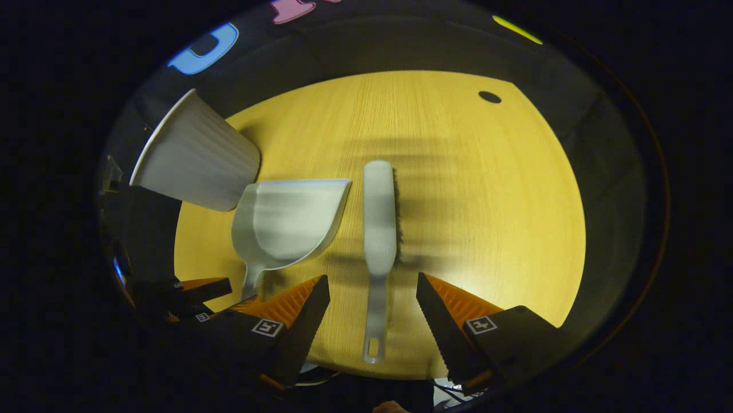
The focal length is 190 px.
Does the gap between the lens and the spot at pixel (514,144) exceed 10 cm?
yes
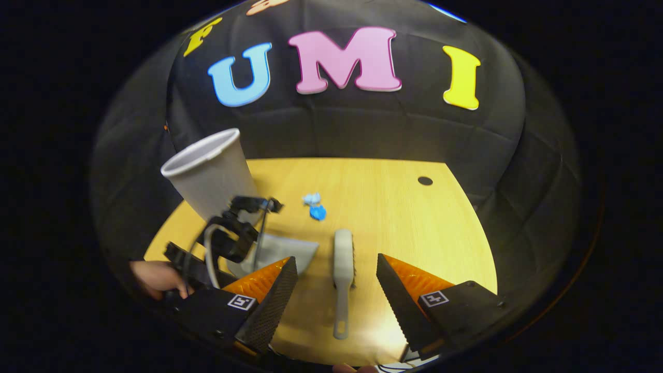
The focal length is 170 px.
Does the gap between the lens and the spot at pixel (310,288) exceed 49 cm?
no
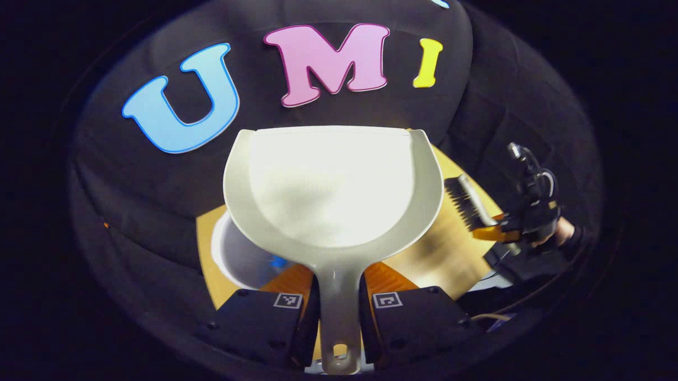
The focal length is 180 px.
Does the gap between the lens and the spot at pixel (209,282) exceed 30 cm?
yes
